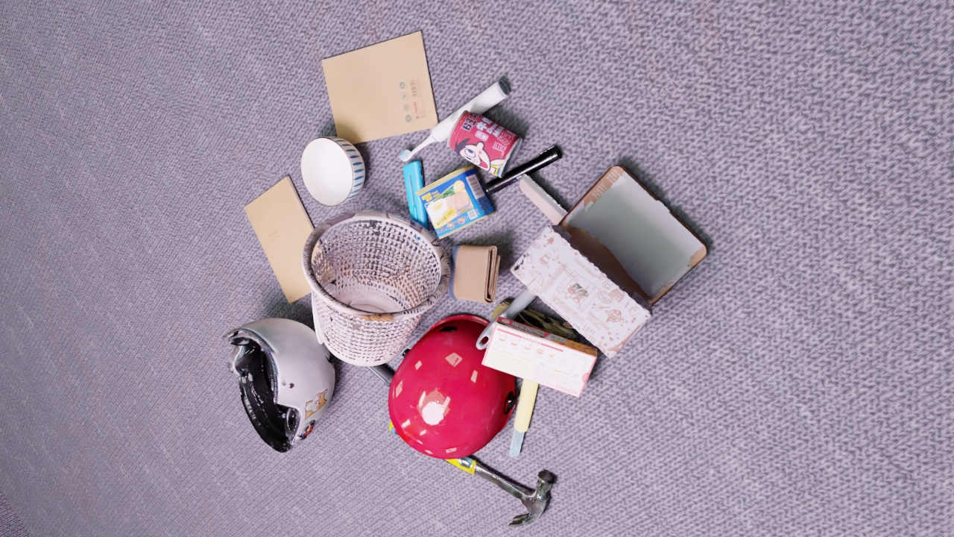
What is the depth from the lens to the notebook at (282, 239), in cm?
130.7
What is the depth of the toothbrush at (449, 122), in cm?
105.3
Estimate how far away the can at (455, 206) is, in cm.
106.7
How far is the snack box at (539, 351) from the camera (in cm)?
101.9
